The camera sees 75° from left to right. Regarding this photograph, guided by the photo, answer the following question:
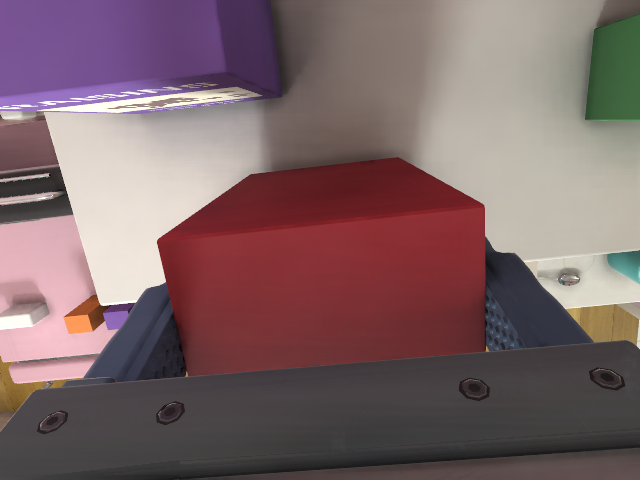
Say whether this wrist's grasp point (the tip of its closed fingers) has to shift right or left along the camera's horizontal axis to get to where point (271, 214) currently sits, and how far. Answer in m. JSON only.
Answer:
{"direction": "left", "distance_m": 0.018}

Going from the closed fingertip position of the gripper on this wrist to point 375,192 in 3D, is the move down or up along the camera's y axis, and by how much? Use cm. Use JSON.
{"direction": "up", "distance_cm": 2.2}

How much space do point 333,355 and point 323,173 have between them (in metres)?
0.110

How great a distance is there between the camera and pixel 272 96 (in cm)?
23.2

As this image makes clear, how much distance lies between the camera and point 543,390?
6.6 cm

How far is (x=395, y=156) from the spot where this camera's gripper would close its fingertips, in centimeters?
11.8

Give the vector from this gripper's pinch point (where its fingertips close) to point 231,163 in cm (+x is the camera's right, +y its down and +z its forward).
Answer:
(-5.9, -5.4, 9.7)

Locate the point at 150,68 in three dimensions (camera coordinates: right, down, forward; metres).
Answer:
(-0.047, -0.047, 0.115)

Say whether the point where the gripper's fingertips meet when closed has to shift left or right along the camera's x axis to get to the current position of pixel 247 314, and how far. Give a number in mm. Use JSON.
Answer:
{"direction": "left", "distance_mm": 24}

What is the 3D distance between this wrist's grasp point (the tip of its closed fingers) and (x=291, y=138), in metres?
0.116

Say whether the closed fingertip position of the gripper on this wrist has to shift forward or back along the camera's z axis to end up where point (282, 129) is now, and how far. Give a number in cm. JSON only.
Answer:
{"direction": "forward", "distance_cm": 9.0}

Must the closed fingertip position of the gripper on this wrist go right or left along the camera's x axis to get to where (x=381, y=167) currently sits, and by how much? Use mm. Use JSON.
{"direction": "right", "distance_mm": 27}

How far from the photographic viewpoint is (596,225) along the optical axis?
266mm

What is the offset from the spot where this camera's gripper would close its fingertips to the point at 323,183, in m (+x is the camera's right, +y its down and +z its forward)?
(-0.002, -0.030, 0.012)

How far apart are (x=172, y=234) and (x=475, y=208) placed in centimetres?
8.3

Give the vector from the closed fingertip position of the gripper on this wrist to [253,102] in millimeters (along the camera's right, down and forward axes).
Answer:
(-43, -88, 86)

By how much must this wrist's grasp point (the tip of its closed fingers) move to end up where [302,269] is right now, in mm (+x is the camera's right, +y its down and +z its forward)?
(-8, 2, -49)

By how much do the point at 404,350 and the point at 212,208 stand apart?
8.2cm

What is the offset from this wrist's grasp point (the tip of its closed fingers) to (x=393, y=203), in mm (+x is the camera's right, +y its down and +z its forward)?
(18, -16, -42)

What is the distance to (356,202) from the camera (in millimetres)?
130
